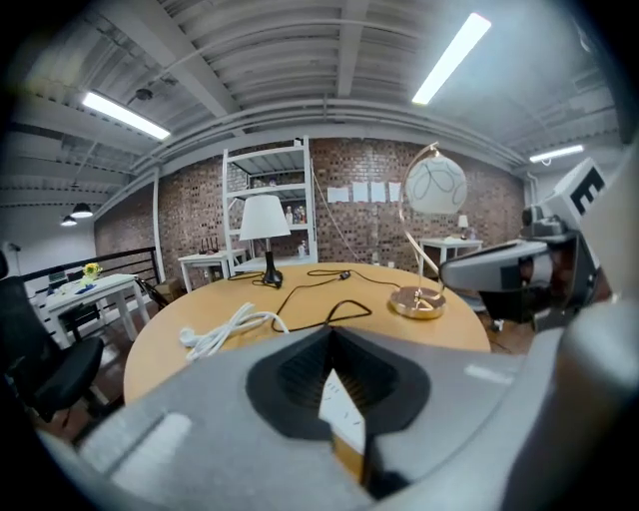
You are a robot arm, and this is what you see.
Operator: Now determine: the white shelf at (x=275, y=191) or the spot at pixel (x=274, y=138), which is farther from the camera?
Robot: The spot at pixel (x=274, y=138)
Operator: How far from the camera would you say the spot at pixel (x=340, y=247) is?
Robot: ~197 cm
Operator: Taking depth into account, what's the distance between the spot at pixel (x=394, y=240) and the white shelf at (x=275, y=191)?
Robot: ~165 cm
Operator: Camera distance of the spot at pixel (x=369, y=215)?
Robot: ~190 cm
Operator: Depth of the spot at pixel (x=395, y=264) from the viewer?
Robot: ~203 cm
